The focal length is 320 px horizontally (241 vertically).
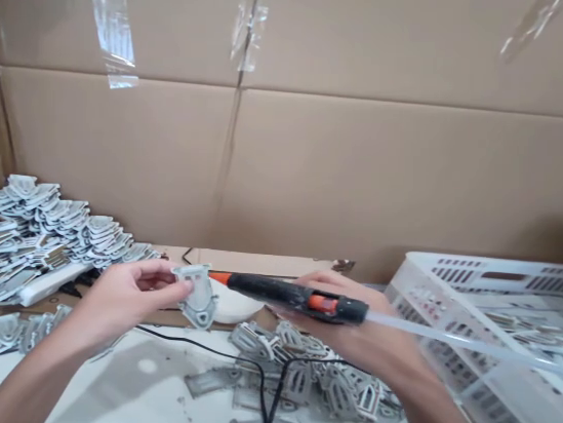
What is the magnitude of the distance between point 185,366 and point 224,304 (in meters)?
0.135

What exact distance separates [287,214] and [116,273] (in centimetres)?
39.9

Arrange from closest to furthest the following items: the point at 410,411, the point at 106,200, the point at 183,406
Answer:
the point at 410,411 < the point at 183,406 < the point at 106,200

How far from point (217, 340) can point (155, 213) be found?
0.993 ft

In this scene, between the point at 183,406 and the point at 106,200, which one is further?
the point at 106,200

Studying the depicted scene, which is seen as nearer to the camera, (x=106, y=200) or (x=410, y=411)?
(x=410, y=411)

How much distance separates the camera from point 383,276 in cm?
73.6

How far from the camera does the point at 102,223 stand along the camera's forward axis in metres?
0.478

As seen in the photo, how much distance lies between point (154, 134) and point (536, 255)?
76.8 cm

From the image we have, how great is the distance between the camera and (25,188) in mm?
415

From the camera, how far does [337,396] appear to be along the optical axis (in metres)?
0.404

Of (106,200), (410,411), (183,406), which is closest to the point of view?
(410,411)

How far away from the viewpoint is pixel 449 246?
706 mm

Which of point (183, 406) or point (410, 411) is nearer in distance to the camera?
point (410, 411)

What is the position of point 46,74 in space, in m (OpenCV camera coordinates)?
(-0.329, -0.264, 0.405)

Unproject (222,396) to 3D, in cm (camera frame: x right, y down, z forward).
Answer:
(-7.0, 30.5, 37.4)

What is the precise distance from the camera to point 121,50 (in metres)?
0.414

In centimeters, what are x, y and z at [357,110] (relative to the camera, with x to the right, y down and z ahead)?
(10.2, -19.3, 52.9)

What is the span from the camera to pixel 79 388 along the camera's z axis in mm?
323

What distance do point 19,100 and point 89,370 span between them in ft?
1.725

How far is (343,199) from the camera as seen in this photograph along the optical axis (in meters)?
0.611

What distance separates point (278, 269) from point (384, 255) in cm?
22.5

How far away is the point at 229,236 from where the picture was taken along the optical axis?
2.001 feet
